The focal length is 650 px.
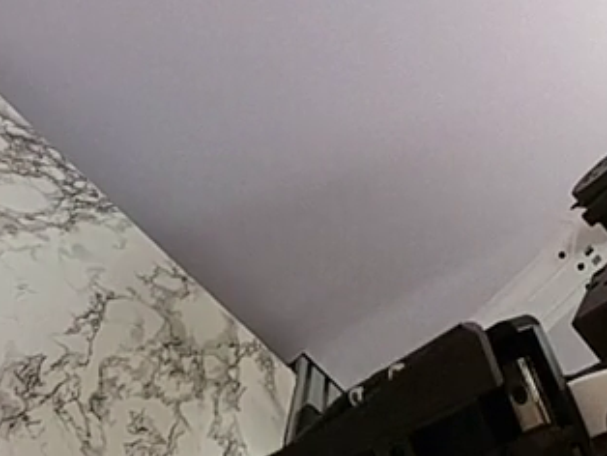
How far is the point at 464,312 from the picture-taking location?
2.442ft

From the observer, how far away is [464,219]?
72.4 cm

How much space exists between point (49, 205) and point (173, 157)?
18.3 cm

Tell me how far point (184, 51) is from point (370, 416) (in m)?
0.63

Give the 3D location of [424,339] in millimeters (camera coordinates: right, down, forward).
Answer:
(143, 130, 755)

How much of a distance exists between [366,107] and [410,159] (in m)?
0.07

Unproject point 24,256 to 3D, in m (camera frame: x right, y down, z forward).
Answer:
(-0.224, 0.019, 0.492)

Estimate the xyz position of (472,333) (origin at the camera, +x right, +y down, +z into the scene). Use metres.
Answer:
(0.044, 0.027, 0.166)

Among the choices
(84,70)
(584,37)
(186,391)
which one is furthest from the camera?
(84,70)

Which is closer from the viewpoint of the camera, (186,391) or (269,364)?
(186,391)

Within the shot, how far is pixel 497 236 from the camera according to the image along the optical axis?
724mm

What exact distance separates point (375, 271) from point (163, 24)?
371mm

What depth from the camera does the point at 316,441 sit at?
15.0cm

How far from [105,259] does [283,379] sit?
0.771 ft

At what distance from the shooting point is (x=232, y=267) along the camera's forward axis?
2.479 feet

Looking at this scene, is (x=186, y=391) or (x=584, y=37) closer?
(x=186, y=391)

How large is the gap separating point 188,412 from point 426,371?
384 mm

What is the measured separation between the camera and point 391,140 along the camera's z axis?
28.04 inches

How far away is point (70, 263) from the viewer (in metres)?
0.54

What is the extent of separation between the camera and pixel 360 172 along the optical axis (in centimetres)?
72.3

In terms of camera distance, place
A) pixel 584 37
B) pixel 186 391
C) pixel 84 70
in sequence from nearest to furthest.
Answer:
pixel 186 391 → pixel 584 37 → pixel 84 70

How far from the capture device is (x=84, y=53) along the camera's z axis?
28.24 inches

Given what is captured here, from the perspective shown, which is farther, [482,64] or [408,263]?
[408,263]
